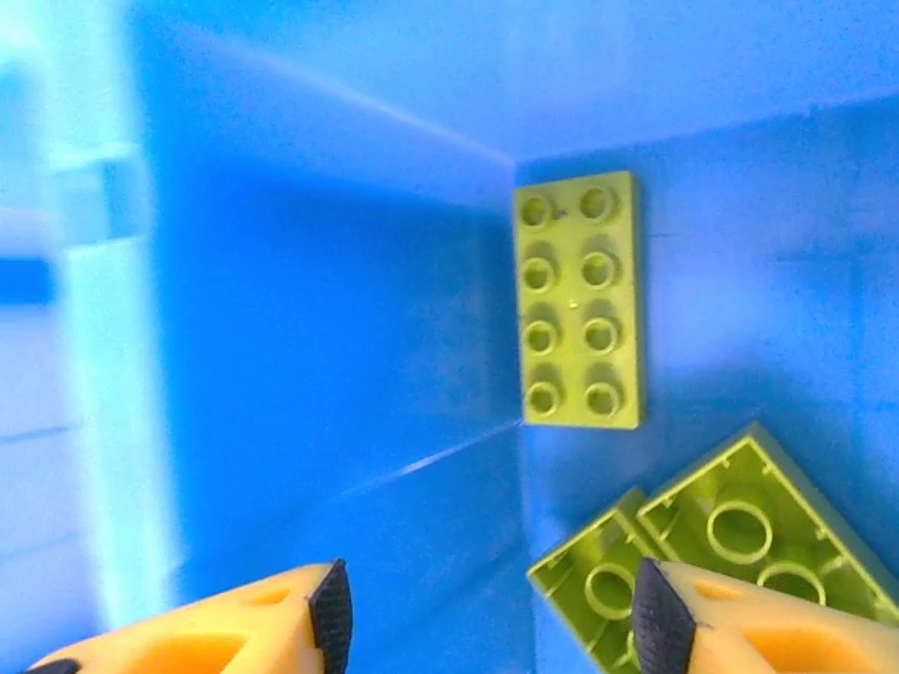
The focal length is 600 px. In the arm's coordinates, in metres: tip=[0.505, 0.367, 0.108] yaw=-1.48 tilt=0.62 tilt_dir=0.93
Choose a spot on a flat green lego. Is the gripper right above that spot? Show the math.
Flat green lego: pixel (580, 301)
Where the gripper would land: (614, 491)
Offset right in the picture ≈ -0.010 m
Offset up in the picture ≈ 0.048 m
Picture right, in the arm's axes = (cos(yaw), sin(yaw)) = (cos(-1.48), sin(-1.48)) = (0.091, -0.996)
Picture up, in the arm's axes = (-sin(yaw), cos(yaw)) = (0.996, 0.091)
Move = offset right × picture right + offset up × picture up = -0.010 × (0.091, -0.996) + 0.048 × (0.996, 0.091) = (0.047, 0.014) m
New position = tip + move = (0.505, 0.367) + (0.047, 0.014) = (0.552, 0.381) m
Length of the move = √(0.047² + 0.014²) = 0.049 m
Lined up (within 0.02 m)? 0.049 ≥ 0.02, so no
